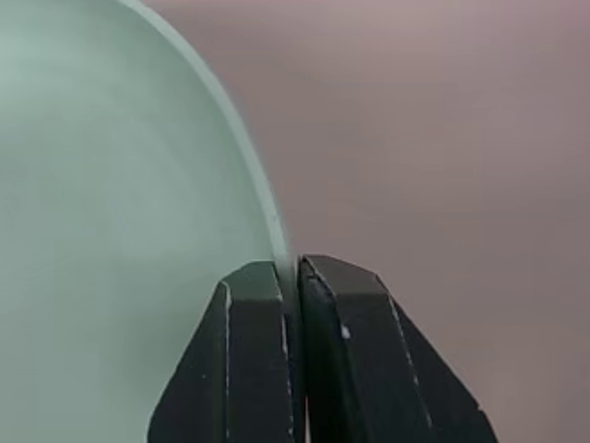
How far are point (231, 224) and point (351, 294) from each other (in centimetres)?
4.1

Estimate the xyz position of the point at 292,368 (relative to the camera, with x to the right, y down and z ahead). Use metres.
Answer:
(-0.001, 0.016, 0.077)

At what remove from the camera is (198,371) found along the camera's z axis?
0.075 meters

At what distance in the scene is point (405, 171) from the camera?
0.576 ft

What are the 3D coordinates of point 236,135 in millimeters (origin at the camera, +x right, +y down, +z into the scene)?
(-9, -13, 109)

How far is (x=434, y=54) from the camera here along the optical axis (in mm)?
185

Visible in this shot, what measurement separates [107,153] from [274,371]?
0.078m

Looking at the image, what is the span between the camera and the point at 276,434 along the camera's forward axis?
0.068 m

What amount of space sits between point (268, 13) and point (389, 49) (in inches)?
1.45

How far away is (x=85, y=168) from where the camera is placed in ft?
0.456

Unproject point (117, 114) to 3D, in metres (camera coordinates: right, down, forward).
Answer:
(-0.035, -0.021, 0.137)

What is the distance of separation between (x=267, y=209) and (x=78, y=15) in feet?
0.225

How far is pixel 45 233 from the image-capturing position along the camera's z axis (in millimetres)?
139

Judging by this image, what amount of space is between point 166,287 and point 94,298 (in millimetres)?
16

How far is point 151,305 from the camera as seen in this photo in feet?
0.409

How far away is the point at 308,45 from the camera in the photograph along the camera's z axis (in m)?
0.194

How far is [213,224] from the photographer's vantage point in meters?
0.123

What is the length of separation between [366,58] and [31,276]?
0.103 meters
